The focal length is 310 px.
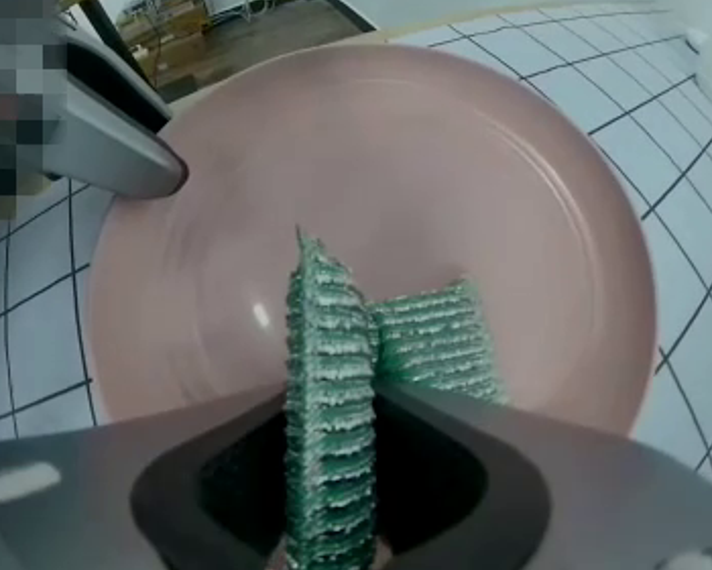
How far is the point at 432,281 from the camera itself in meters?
0.14

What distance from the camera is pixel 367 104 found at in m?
0.16

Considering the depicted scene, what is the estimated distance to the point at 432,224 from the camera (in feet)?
0.48

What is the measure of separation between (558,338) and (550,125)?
0.11 m

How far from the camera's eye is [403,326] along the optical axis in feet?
0.41

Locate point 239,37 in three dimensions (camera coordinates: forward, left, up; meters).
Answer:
(1.319, 0.663, 1.375)

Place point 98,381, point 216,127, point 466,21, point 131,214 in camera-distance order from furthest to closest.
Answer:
point 466,21
point 216,127
point 131,214
point 98,381

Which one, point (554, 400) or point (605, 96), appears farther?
point (605, 96)

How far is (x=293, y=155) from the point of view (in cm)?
15.5

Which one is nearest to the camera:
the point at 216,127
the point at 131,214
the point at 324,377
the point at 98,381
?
the point at 324,377

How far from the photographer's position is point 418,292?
13.8 cm

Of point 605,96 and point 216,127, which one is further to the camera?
point 605,96

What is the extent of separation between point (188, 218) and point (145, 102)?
7.1 cm

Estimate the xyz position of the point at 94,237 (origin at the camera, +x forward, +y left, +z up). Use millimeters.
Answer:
(150, 158, 23)

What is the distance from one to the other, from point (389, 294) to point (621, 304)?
0.10 metres

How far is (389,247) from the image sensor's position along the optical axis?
0.14 metres

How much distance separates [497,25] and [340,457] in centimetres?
34.1

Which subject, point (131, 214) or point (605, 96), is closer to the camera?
point (131, 214)

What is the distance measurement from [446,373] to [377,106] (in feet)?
0.48

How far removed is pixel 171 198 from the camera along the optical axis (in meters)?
0.13

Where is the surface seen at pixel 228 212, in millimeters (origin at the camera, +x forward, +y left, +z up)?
(144, 64, 35)

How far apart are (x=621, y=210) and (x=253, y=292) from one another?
0.18 m

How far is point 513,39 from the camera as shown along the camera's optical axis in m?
0.20
